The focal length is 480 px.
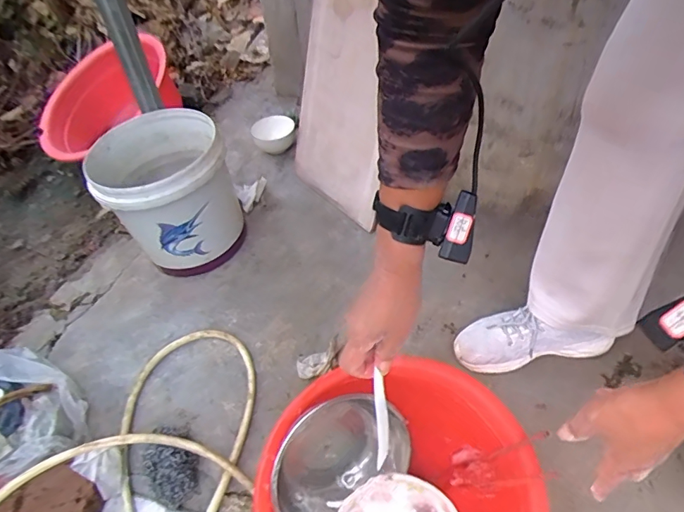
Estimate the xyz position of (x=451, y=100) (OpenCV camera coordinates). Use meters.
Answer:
(0.093, -0.132, 0.406)

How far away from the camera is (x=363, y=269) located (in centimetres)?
101.6

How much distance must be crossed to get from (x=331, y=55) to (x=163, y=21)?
1.524 meters

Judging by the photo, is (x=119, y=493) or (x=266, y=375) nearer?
(x=119, y=493)

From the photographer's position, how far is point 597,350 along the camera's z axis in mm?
823

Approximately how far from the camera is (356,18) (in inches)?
39.20

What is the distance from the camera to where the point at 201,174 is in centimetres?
87.0

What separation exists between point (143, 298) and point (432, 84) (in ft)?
2.688

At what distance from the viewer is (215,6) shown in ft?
7.517

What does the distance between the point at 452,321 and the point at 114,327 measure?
26.20 inches

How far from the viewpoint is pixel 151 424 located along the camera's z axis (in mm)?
807

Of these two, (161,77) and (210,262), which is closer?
(210,262)

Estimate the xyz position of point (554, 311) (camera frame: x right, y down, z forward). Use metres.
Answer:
(0.337, 0.089, 0.758)

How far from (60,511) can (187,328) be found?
34.7cm

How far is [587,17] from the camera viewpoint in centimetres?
77.4

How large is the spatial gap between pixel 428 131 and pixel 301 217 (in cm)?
72.6

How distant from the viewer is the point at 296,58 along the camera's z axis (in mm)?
1458

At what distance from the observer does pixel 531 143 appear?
95.0cm

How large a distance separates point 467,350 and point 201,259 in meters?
0.565

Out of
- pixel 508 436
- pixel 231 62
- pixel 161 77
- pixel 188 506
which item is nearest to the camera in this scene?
pixel 508 436

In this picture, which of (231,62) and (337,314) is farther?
(231,62)

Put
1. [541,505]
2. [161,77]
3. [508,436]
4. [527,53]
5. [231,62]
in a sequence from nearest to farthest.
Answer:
1. [541,505]
2. [508,436]
3. [527,53]
4. [161,77]
5. [231,62]

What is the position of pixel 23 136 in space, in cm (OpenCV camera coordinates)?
(-113.8, -42.9, 170.9)
